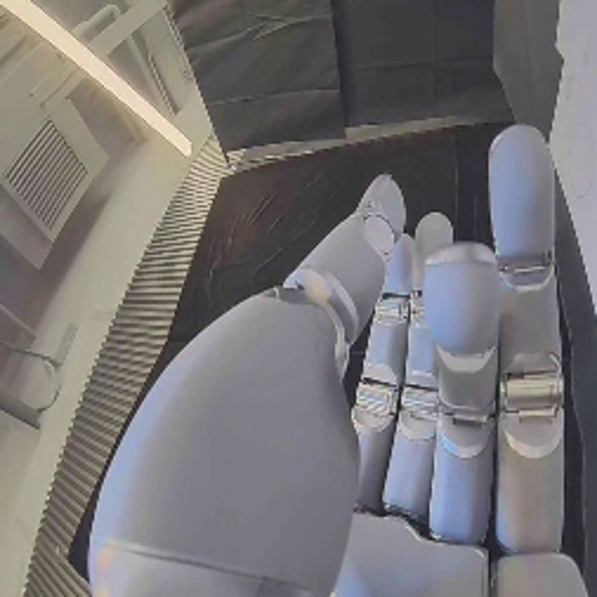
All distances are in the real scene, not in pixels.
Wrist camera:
(1) Kindly provide the distance between the spot at pixel column 192, row 319 and the spot at pixel column 418, row 171.
Solution: approximately 0.93 metres
(2) Kindly provide the distance between the spot at pixel column 291, row 178 and the spot at pixel column 69, row 418.
Solution: approximately 1.41 metres
(3) Kindly provide the distance between the spot at pixel column 93, row 430 and the spot at pixel column 239, row 100.
Solution: approximately 1.33 metres
